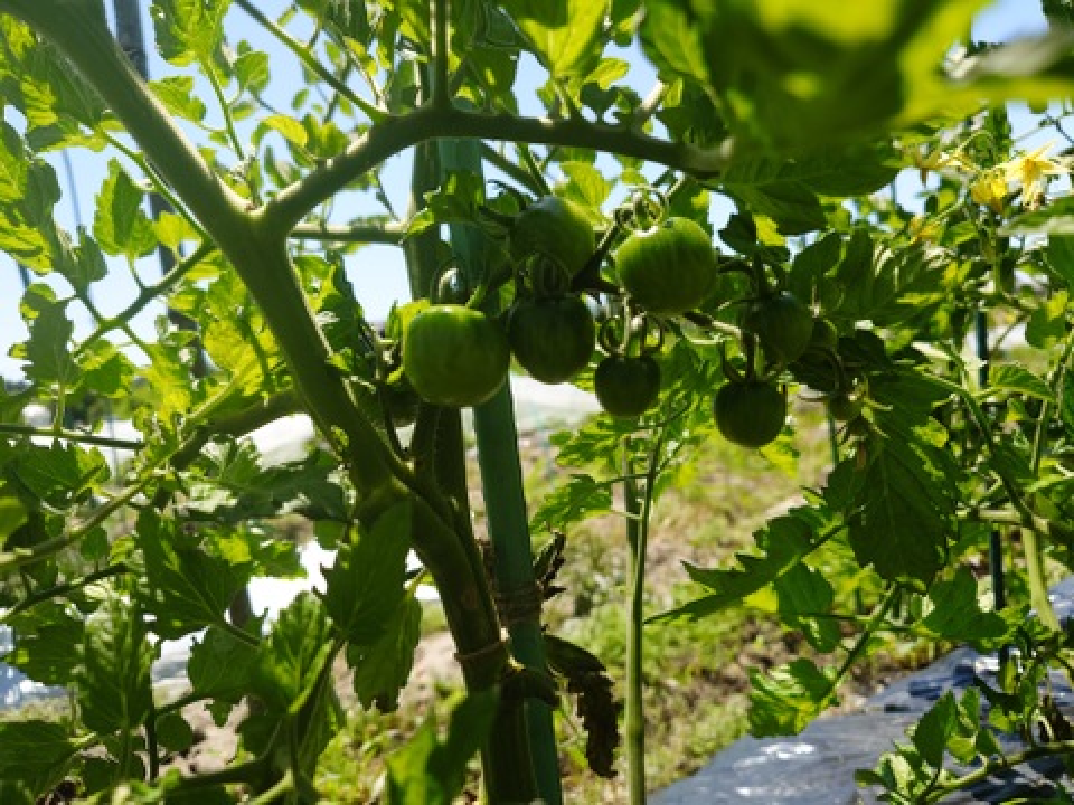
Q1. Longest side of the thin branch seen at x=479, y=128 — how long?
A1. 6.6 inches

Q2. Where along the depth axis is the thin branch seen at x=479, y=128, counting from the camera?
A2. 21.1 inches

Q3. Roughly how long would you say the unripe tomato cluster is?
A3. 6.1 inches

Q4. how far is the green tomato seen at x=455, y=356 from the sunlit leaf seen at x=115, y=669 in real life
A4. 6.3 inches

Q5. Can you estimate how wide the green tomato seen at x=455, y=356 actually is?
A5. 1.6 inches

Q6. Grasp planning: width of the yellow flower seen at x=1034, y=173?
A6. 1.1 inches

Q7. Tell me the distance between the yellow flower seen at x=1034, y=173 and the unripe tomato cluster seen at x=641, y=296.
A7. 14.6 inches

